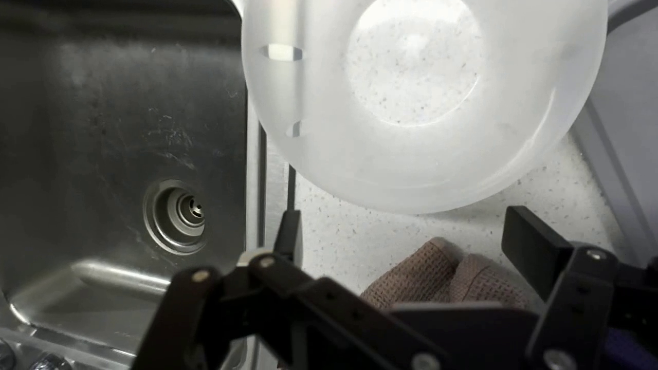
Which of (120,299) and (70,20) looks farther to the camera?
(120,299)

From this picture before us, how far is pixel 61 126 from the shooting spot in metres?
0.547

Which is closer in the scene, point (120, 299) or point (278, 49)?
point (278, 49)

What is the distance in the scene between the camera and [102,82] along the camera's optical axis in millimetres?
524

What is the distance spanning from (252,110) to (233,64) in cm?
16.0

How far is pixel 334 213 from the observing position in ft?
1.124

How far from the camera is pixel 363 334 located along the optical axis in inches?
3.06

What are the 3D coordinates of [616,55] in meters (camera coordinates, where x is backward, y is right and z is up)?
(-0.257, 0.194, 0.086)

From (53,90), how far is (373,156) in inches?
19.56

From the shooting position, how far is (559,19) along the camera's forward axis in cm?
21.8

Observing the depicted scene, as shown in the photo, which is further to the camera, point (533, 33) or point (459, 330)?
point (533, 33)

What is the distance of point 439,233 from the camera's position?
322mm

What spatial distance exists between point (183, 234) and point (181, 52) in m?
0.272

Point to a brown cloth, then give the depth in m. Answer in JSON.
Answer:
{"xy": [416, 274], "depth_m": 0.303}

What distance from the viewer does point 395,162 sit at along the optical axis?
292 mm

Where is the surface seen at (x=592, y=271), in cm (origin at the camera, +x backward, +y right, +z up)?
(-10.3, 7.1, -2.5)

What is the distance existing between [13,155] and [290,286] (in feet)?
1.888

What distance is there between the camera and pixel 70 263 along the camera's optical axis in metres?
0.581
